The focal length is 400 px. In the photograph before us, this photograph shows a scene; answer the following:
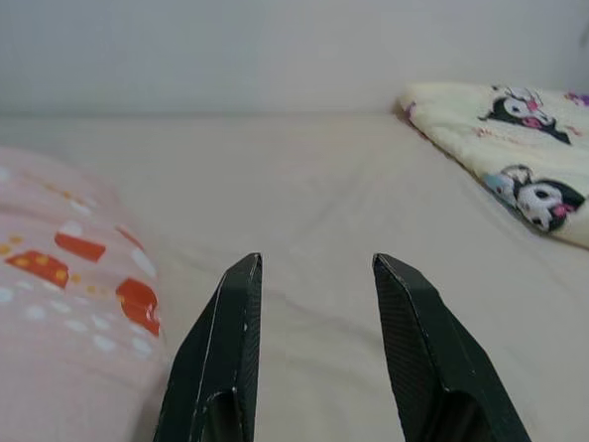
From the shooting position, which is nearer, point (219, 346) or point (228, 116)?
point (219, 346)

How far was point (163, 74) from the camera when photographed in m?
0.81

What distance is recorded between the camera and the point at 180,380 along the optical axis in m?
0.07

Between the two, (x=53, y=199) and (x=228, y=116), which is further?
(x=228, y=116)

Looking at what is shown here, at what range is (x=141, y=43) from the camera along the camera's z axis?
77.8cm

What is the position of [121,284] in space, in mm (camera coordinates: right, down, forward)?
(-125, 46, 288)

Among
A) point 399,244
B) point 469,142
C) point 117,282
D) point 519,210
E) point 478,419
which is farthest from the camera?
point 469,142

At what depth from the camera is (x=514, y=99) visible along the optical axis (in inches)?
40.70

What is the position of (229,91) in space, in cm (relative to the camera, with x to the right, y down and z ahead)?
(-13.9, -27.7, 85.0)

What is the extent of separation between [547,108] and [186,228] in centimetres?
98.6

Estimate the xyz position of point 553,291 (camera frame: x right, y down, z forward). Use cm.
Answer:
(37.6, 10.2, 58.3)

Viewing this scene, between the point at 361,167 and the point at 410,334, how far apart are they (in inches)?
29.20

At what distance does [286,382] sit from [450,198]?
0.51 meters

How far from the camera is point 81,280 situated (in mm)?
262

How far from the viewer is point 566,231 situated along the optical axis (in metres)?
0.67

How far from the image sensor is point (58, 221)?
32.4 centimetres

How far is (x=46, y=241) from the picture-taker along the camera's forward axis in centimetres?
28.4

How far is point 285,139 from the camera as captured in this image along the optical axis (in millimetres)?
843

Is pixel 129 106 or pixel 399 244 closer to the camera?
pixel 399 244

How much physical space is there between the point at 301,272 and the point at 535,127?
77.8cm

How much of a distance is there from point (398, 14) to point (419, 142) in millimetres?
284

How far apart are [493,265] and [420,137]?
0.43 m

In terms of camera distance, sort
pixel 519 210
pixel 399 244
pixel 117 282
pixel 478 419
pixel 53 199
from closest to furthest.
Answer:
pixel 478 419, pixel 117 282, pixel 53 199, pixel 399 244, pixel 519 210
